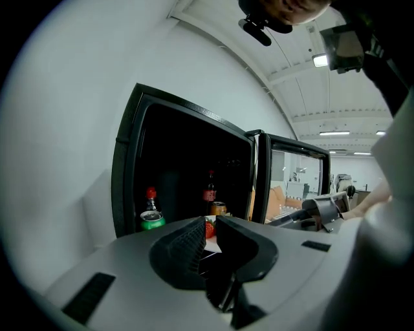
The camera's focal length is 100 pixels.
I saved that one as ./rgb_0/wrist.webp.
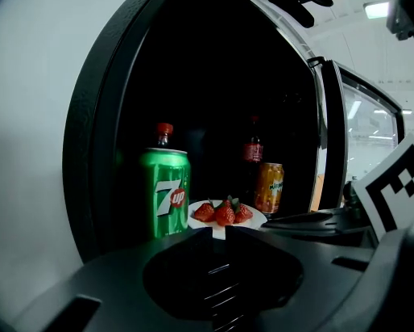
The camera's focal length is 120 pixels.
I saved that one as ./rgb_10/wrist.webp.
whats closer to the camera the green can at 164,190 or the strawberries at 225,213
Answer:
the green can
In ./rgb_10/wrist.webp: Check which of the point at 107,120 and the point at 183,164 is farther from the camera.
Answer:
the point at 183,164
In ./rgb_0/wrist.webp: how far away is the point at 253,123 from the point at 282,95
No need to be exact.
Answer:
about 1.7 metres
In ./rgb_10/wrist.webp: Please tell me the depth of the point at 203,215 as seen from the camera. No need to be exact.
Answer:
about 0.2 metres
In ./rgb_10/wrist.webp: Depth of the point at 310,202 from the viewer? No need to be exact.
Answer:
about 0.2 metres
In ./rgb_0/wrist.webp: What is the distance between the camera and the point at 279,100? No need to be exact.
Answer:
about 1.8 metres
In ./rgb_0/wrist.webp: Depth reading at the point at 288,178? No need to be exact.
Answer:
about 2.4 metres
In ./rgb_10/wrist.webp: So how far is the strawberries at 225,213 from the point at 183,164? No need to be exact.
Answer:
about 0.1 metres
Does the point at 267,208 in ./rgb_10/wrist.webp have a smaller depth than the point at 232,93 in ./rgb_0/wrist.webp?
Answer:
yes
